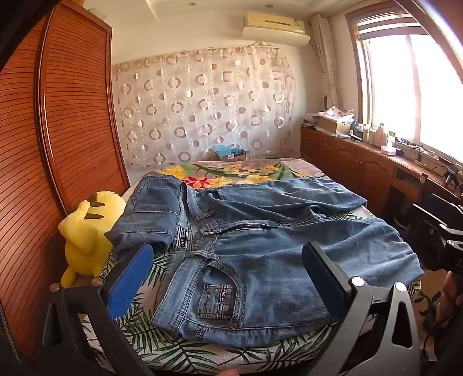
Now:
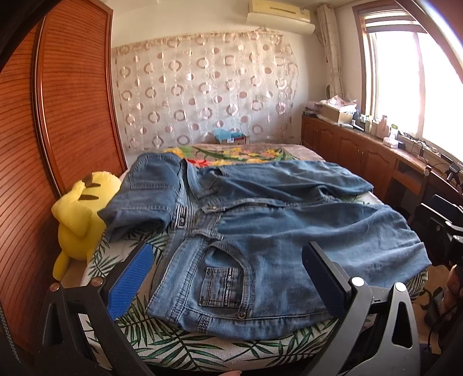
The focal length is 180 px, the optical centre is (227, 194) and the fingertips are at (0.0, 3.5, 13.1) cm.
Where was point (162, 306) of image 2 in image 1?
[165, 318]
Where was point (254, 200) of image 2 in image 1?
[248, 221]
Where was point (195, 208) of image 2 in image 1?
[194, 230]
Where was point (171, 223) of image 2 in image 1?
[172, 244]
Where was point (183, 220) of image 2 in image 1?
[183, 242]
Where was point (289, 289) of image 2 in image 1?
[275, 304]
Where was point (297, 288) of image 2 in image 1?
[283, 302]
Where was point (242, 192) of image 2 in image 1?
[237, 214]
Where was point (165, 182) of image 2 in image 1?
[166, 207]
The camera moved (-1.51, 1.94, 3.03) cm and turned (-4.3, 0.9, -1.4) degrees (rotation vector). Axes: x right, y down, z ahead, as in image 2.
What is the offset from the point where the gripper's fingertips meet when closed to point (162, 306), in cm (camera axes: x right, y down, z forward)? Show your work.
In image 1: (165, 318)
Lens distortion: too large to triangulate
Depth ≈ 16.7 cm
Right of the camera ≈ -7.5 cm
Down from the camera ≈ 13.0 cm
Offset = (right, down, depth) - fingertips = (-7.5, 13.0, 16.7) - (0.0, 3.5, 13.1) = (-7.5, 9.5, 3.6) cm
Between the fingers? no
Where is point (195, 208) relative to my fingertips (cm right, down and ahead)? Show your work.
In image 1: (194, 230)
Lens distortion: small
Corrected for the turn = (194, 230) rotated by (4.3, -0.9, 1.4) degrees = (191, 215)
Shift in y = 215 - 208 = 7 px, too small to triangulate
Depth ≈ 36.4 cm
Right of the camera ≈ -6.7 cm
Down from the camera ≈ 2.8 cm
Offset = (right, down, depth) - fingertips = (-6.7, 2.8, 36.4) - (0.0, 3.5, 13.1) = (-6.7, -0.7, 23.3) cm
Between the fingers? no
